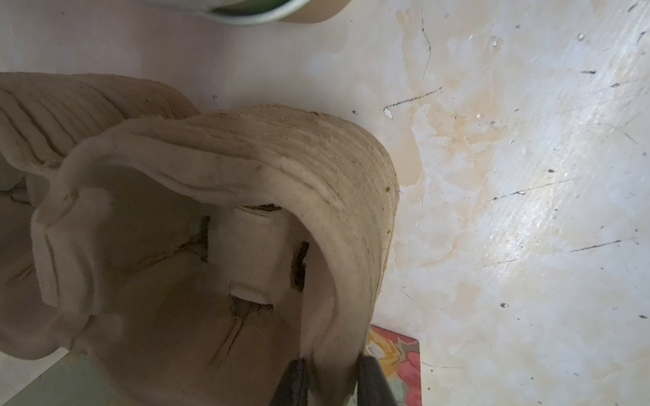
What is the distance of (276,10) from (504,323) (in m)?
0.227

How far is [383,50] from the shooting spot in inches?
7.21

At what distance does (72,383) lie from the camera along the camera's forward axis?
17.1 centimetres

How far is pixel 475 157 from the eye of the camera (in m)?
0.188

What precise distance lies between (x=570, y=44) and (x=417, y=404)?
207 mm

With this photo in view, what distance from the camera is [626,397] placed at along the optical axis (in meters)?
0.211

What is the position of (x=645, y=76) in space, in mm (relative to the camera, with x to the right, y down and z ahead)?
(162, -60, 157)

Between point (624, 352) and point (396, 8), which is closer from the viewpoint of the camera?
point (396, 8)

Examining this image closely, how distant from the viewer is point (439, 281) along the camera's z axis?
218 millimetres

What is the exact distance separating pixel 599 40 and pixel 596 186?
7.3 cm

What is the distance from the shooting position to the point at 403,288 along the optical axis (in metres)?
0.227

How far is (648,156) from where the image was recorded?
16.7 centimetres

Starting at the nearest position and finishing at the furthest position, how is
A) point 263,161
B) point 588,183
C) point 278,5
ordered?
point 263,161, point 278,5, point 588,183

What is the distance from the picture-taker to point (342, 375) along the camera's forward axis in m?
0.085

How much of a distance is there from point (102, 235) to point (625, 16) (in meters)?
0.242

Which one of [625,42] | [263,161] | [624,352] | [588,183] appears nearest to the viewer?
[263,161]

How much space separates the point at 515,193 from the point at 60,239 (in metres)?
0.215

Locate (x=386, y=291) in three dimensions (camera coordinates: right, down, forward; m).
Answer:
(0.045, 0.061, 0.231)

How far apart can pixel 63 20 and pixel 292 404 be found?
297 mm

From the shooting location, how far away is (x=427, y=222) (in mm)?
208

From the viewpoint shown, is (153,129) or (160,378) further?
(160,378)

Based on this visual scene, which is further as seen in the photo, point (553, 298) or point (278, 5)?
point (553, 298)

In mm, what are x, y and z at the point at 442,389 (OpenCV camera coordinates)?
(92, 137, 246)
